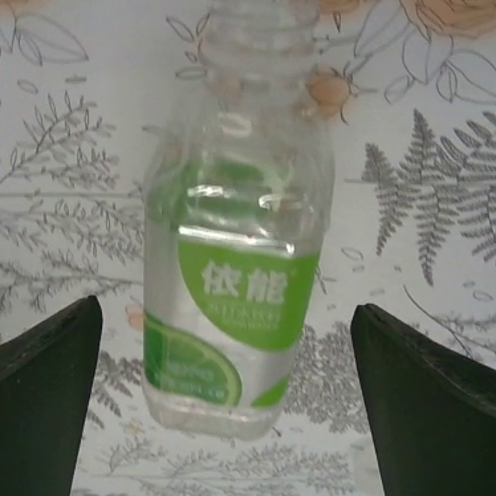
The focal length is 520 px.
Is the closest approach of the TCP's axis to the green-label bottle at pixel [232, 194] within 47 mm?
=> yep
